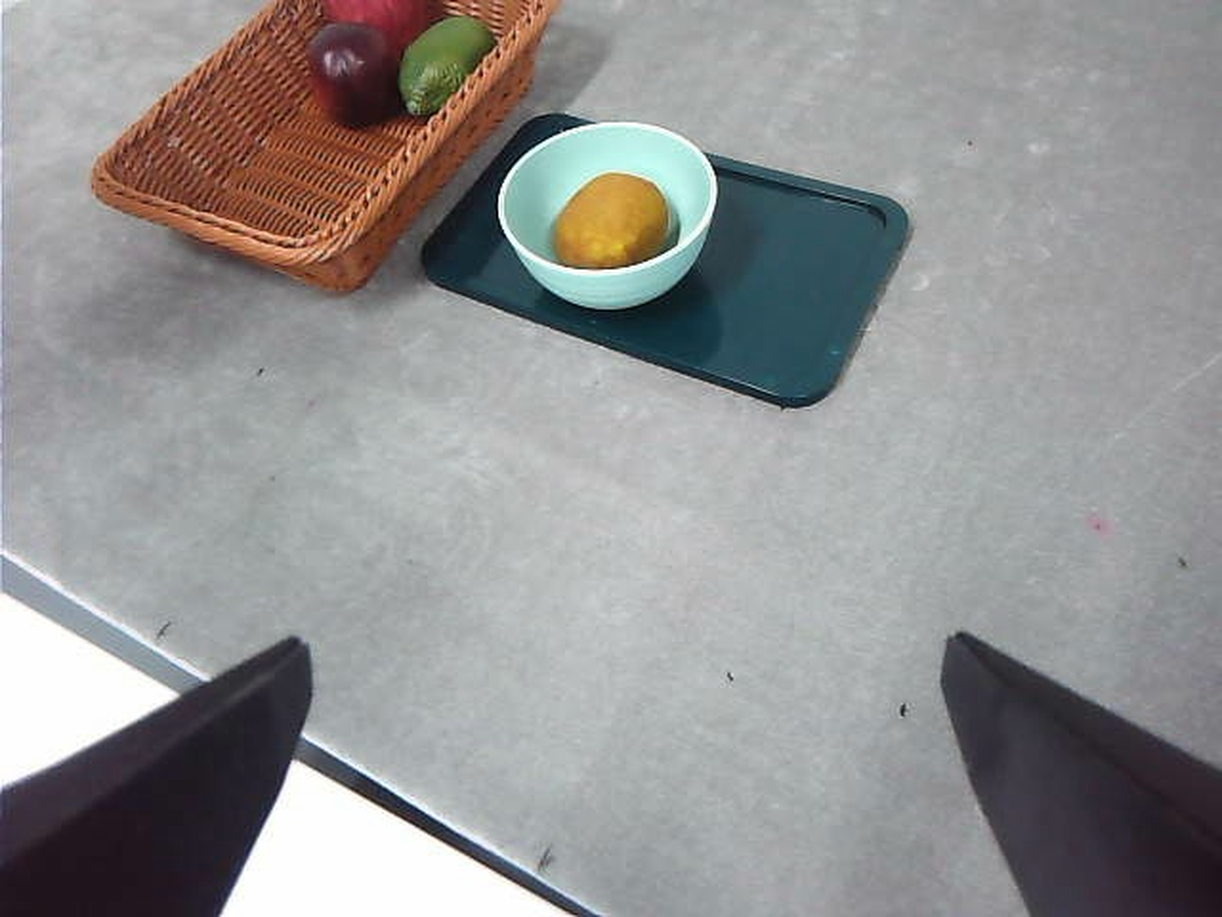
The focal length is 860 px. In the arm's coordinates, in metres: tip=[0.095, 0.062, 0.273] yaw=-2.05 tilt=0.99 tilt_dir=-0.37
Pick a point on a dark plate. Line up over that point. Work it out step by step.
Dark plate: pixel (802, 289)
Spot straight below the gripper: below the picture
Offset right in the picture ~ 0.063 m
Offset up in the picture ~ 0.318 m
Picture right, in the arm's axes = (cos(yaw), sin(yaw)) = (cos(-2.05), sin(-2.05)) = (-0.461, -0.887)
Picture up, in the arm's axes = (-sin(yaw), cos(yaw)) = (0.887, -0.461)
Move = offset right * picture right + offset up * picture up = 0.063 * (-0.461, -0.887) + 0.318 * (0.887, -0.461) = (0.253, -0.202) m
Target = tip + move = (0.095, 0.062) + (0.253, -0.202) = (0.348, -0.140) m
Distance to move = sqrt(0.253**2 + (-0.202)**2) = 0.324 m
Already lined up (within 0.02 m)? 0.324 >= 0.02, so no
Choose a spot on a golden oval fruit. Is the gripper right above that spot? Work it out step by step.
Golden oval fruit: pixel (611, 222)
Spot straight below the gripper: below the picture
Offset right in the picture ~ -0.040 m
Offset up in the picture ~ 0.332 m
Picture right, in the arm's axes = (cos(yaw), sin(yaw)) = (cos(-2.05), sin(-2.05)) = (-0.461, -0.887)
Picture up, in the arm's axes = (-sin(yaw), cos(yaw)) = (0.887, -0.461)
Move = offset right * picture right + offset up * picture up = -0.040 * (-0.461, -0.887) + 0.332 * (0.887, -0.461) = (0.313, -0.118) m
Target = tip + move = (0.095, 0.062) + (0.313, -0.118) = (0.408, -0.056) m
Distance to move = sqrt(0.313**2 + (-0.118)**2) = 0.335 m
Lined up (within 0.02 m)? 0.335 >= 0.02, so no
